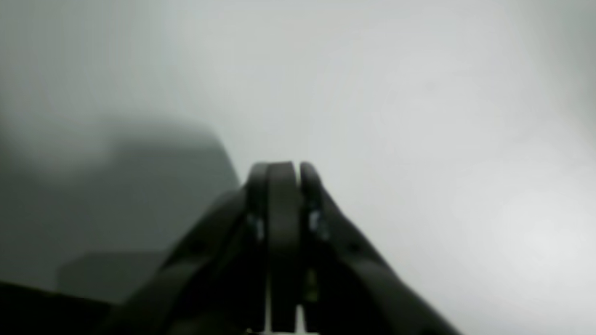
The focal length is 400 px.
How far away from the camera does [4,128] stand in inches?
5.78

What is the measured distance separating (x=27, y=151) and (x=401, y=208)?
143 millimetres

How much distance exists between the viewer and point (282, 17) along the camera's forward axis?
0.475 feet

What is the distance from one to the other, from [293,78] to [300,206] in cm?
6.2

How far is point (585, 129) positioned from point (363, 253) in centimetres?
10.9

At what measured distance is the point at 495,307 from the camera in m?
0.15

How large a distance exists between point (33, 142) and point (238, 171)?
0.08m

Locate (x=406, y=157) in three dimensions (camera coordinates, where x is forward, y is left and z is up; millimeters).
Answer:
(144, -39, 3)

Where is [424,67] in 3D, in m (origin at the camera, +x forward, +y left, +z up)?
(0.144, -0.044, 0.035)

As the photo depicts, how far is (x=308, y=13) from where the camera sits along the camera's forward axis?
14.5cm

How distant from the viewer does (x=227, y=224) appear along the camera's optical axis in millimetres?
89

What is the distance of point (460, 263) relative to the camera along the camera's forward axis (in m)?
0.15

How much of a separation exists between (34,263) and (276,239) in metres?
0.12

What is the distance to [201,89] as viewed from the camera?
146mm

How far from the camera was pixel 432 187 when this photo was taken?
0.473ft

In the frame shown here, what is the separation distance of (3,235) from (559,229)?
0.21 meters

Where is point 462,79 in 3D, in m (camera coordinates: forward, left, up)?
(0.143, -0.057, 0.030)

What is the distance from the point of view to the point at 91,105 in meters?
0.15
